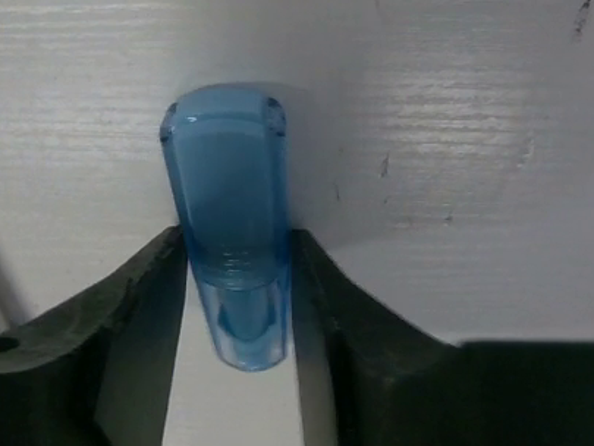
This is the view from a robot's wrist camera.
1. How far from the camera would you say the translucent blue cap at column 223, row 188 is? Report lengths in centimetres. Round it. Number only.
12
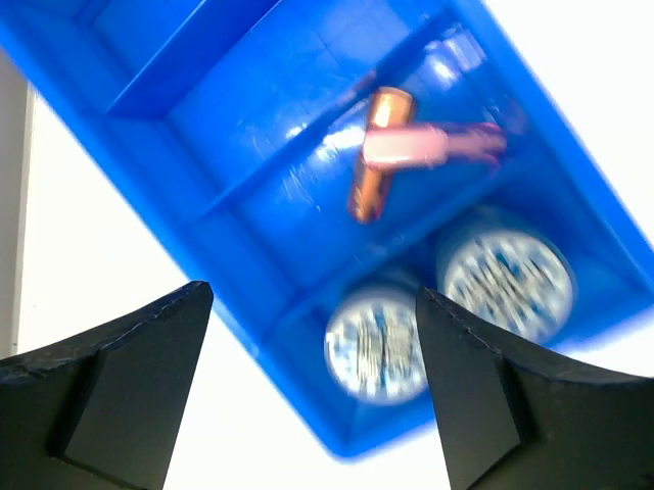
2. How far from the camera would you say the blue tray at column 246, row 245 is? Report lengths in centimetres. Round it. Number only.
28
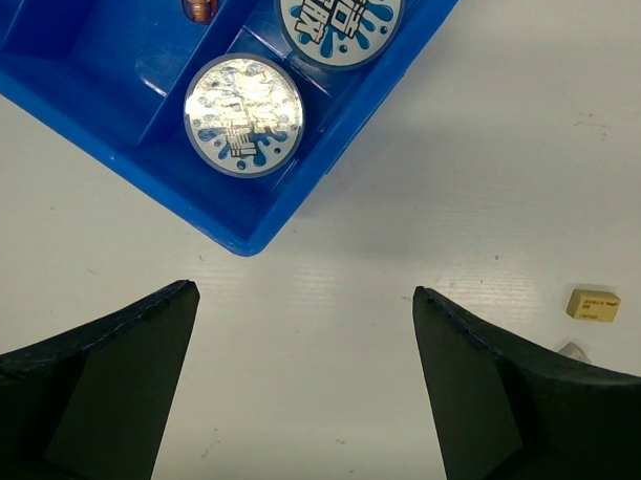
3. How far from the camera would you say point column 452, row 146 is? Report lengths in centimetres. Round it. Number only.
29
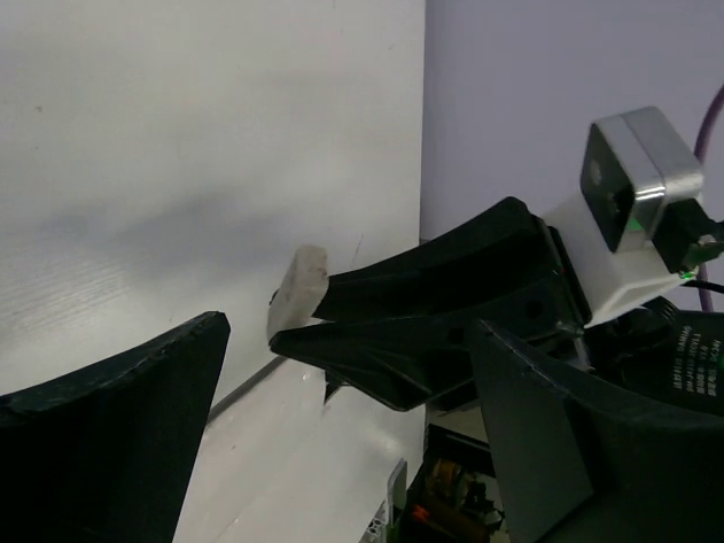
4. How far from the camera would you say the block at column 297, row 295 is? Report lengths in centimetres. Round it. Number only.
20
